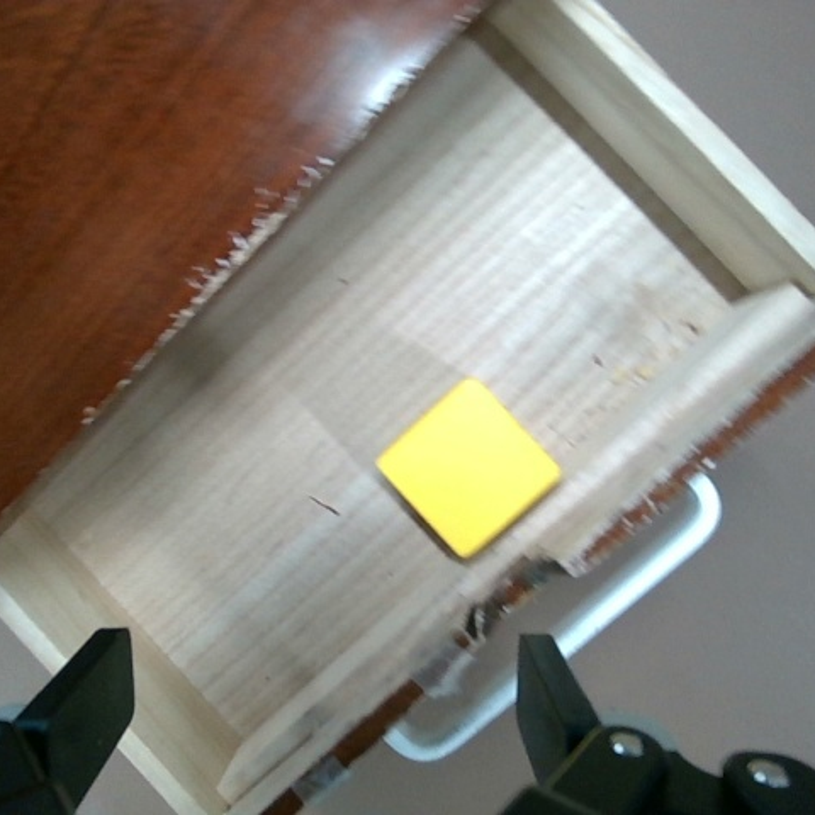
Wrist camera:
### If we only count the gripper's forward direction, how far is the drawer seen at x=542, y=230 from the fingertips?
Approx. 13.3 centimeters.

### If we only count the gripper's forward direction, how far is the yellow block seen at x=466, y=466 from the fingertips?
Approx. 8.2 centimeters.

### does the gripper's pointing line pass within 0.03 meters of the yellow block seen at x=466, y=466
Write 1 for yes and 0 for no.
0

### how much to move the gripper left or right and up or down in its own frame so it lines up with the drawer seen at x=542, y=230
Move 8.4 centimeters to the right and 12.3 centimeters up.

